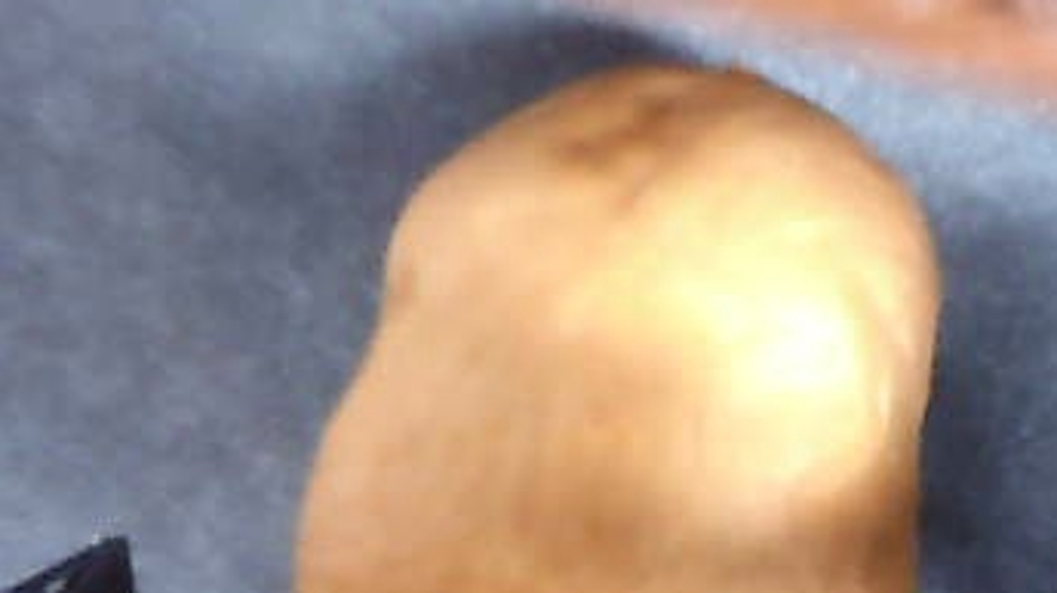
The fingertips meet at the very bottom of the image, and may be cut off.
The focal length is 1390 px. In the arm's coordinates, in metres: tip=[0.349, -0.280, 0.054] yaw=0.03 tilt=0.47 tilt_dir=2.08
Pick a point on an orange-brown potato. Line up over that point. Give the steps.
Orange-brown potato: at (628, 514)
Going straight down, the gripper lands at: (606, 578)
Offset right in the image ~ 0.006 m
Offset up in the image ~ 0.008 m
Image right, in the arm's axes = (cos(yaw), sin(yaw)) = (cos(0.03), sin(0.03)) = (1.000, 0.030)
Image up, in the arm's axes = (-sin(yaw), cos(yaw)) = (-0.030, 1.000)
Move = offset right * image right + offset up * image up = 0.006 * (1.000, 0.030) + 0.008 * (-0.030, 1.000) = (0.006, 0.008) m
New position = tip + move = (0.349, -0.280) + (0.006, 0.008) = (0.355, -0.272) m
Distance to move = sqrt(0.006**2 + 0.008**2) = 0.010 m
Already lined up (within 0.02 m)? 0.010 < 0.02, so yes
